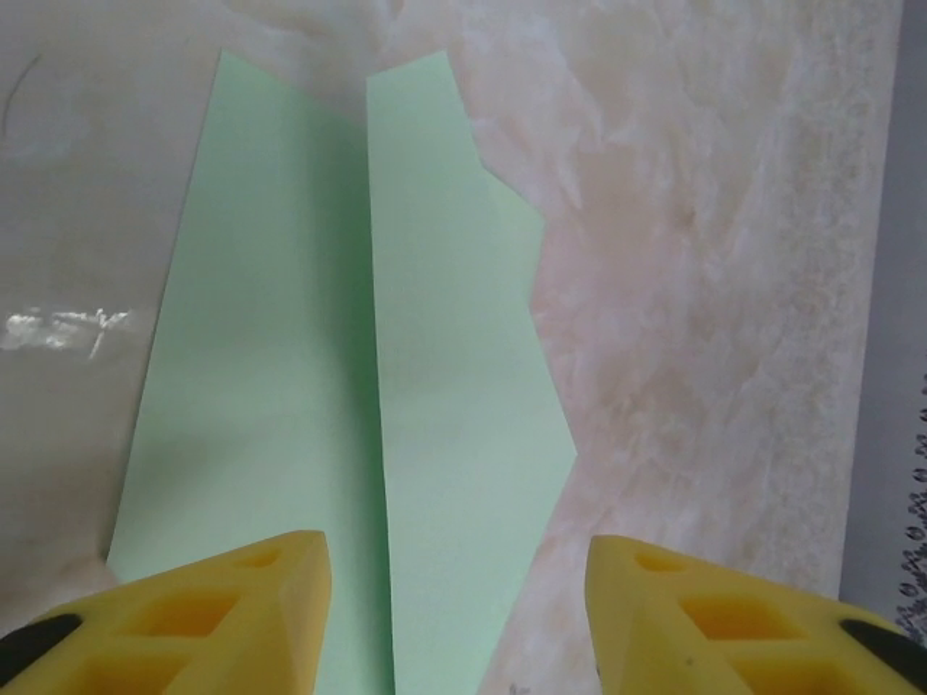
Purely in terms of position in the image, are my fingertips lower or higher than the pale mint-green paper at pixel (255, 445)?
The fingertips are lower in the image.

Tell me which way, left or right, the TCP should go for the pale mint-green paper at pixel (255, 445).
The pale mint-green paper at pixel (255, 445)? left.

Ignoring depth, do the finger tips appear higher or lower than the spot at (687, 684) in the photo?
The finger tips are higher in the photo.

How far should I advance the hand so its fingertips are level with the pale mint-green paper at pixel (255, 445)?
I'd say 24 mm.

